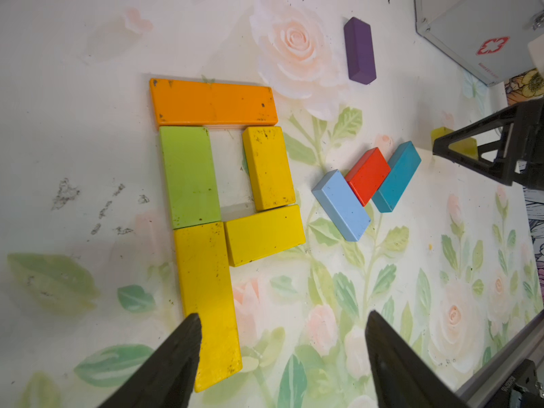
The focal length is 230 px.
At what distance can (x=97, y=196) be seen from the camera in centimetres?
13.9

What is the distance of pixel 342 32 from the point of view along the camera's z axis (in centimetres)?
24.9

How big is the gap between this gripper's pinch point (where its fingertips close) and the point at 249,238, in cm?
7.4

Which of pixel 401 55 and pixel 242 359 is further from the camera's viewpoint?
pixel 401 55

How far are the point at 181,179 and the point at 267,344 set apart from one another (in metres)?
0.128

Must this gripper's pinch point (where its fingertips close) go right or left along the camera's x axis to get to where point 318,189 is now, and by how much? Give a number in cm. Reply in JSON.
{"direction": "right", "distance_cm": 3.5}

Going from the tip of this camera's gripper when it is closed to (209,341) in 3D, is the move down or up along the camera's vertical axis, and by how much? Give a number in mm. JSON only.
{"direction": "down", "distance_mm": 31}

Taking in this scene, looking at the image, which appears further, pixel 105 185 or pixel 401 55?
pixel 401 55

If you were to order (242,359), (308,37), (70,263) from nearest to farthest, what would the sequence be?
(70,263), (242,359), (308,37)

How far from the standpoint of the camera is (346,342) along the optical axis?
0.684 ft

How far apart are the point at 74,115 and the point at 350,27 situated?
262 mm

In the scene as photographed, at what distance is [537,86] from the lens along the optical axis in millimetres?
477

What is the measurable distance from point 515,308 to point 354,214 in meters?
0.422

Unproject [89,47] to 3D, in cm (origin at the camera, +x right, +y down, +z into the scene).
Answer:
(-11.0, -9.0, 14.4)

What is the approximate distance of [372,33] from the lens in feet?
0.899

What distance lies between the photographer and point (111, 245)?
140 millimetres

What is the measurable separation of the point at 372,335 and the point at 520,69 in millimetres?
570

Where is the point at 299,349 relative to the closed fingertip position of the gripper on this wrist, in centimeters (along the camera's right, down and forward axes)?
(1.6, 6.2, 9.1)

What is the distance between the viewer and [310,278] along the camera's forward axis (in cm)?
19.9

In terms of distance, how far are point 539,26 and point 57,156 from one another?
21.92 inches

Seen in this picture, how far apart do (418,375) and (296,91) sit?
208 millimetres

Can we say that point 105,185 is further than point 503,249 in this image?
No

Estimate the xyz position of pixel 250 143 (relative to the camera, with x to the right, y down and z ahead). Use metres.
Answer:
(-0.016, -0.042, 0.171)

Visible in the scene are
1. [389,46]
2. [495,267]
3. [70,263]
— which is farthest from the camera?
[495,267]

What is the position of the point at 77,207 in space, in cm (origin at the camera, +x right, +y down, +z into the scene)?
(-10.8, 0.2, 13.5)

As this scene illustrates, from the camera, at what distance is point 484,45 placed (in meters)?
0.334

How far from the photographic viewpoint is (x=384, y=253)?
243mm
